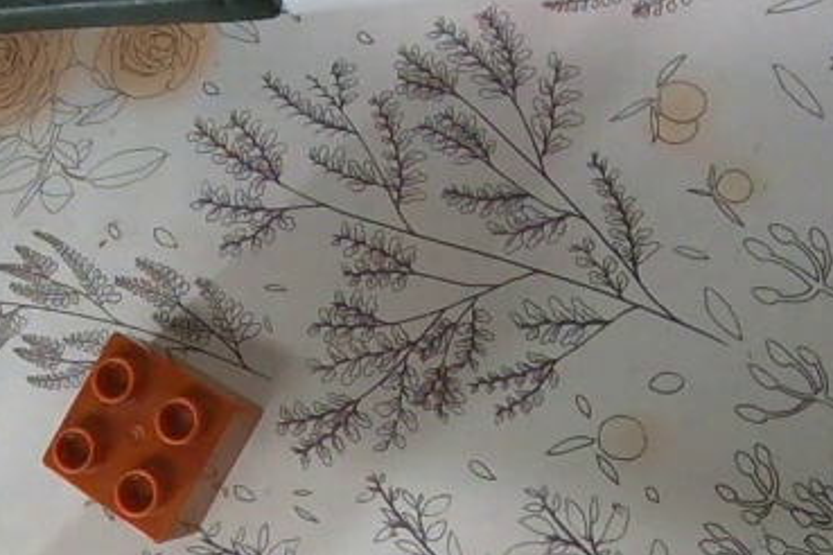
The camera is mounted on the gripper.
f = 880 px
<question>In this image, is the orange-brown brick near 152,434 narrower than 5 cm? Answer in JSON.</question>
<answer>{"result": true}</answer>
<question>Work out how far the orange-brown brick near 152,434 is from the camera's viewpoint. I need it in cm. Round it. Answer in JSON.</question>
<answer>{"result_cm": 18}</answer>
